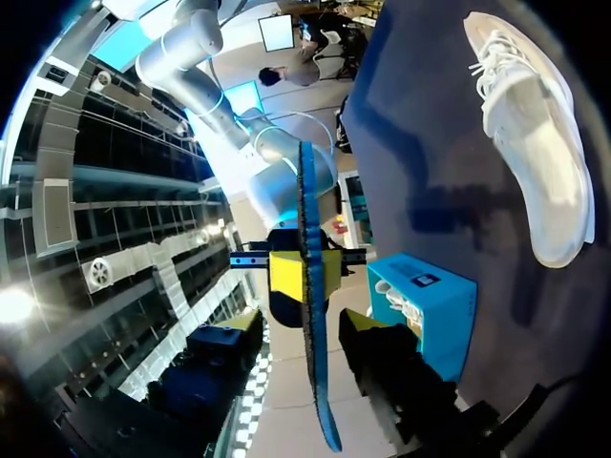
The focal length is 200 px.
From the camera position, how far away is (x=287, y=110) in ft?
6.085

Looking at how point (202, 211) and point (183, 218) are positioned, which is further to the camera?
point (202, 211)

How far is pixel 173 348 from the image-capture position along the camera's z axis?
358.8 centimetres

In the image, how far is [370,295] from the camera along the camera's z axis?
25.28 inches

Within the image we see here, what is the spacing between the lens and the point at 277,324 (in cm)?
249.0

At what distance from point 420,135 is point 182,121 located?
24.241 feet

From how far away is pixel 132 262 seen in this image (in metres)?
3.320

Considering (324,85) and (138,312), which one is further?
(138,312)

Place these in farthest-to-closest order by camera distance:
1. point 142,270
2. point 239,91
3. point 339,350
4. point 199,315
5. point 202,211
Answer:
point 202,211, point 199,315, point 142,270, point 339,350, point 239,91

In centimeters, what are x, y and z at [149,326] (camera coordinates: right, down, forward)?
(-387.3, 233.8, 357.1)

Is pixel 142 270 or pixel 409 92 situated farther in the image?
pixel 142 270

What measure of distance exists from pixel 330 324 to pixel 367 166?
85.19 inches

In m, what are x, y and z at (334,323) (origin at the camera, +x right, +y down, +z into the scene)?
(0.398, 1.149, 2.378)

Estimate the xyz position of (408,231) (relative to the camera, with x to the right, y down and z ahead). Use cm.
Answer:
(31.6, -0.8, 55.3)

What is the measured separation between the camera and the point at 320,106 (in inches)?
73.48

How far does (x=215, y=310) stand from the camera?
5.825 meters

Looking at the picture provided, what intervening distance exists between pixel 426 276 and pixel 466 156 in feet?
0.904

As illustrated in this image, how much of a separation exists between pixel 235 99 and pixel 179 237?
489.6 centimetres

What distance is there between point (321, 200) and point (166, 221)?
5.308 metres

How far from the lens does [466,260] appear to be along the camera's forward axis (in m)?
0.303

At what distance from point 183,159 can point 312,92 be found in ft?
18.806

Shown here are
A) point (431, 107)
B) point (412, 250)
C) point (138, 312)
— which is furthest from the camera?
point (138, 312)

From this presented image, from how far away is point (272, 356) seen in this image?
2.170 metres
